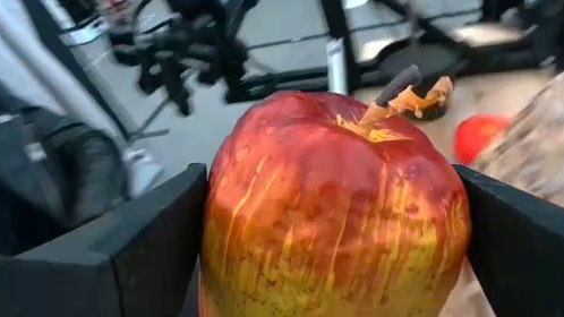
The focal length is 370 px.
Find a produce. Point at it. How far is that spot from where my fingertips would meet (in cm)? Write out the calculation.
Where the fingertips would meet: at (333, 178), depth: about 10.9 cm
Produce: at (339, 224), depth: about 7.5 cm
Ahead = object depth - fingertip depth = 7.5 - 10.9 = -3.4 cm
Right of the fingertips: about -0.2 cm
Down from the fingertips: about 0.4 cm
Straight-line distance = sqrt(ahead^2 + right^2 + down^2) = sqrt((-3.4)^2 + (-0.2)^2 + 0.4^2) = 3.4 cm
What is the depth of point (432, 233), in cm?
7.8
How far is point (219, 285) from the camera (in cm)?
8.4
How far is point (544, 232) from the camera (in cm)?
6.9
